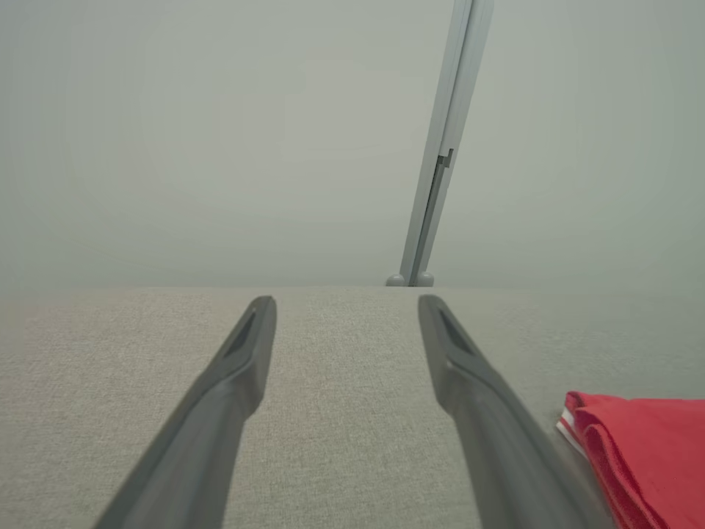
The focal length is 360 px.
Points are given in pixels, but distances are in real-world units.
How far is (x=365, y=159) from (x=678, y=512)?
24.02 inches

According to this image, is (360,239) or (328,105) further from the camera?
(360,239)

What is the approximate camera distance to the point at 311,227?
0.704 metres

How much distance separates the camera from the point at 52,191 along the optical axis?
0.584 meters

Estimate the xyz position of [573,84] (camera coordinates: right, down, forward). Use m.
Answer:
(0.423, -0.344, 0.682)

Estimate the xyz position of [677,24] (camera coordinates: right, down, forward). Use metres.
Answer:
(0.621, -0.460, 0.659)

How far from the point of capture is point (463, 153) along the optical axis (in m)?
0.706

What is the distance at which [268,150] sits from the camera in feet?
2.064

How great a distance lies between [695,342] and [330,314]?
0.445m

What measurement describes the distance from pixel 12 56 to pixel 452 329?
728mm

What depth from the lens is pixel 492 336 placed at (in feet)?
1.200

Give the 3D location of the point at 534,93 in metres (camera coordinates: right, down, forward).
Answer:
(0.345, -0.323, 0.677)

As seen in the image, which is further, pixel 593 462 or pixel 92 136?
pixel 92 136

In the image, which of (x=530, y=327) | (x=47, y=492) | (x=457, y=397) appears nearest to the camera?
(x=457, y=397)

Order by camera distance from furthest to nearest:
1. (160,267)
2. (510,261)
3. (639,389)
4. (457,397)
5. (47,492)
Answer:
1. (510,261)
2. (160,267)
3. (639,389)
4. (47,492)
5. (457,397)

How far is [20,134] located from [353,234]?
567mm

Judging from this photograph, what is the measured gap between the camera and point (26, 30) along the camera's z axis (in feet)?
1.606

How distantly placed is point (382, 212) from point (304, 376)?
490 millimetres

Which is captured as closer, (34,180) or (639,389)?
(639,389)

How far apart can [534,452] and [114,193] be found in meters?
0.715

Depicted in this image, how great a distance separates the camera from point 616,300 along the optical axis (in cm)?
51.0

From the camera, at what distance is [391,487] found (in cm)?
20.6

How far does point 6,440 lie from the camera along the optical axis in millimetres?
206
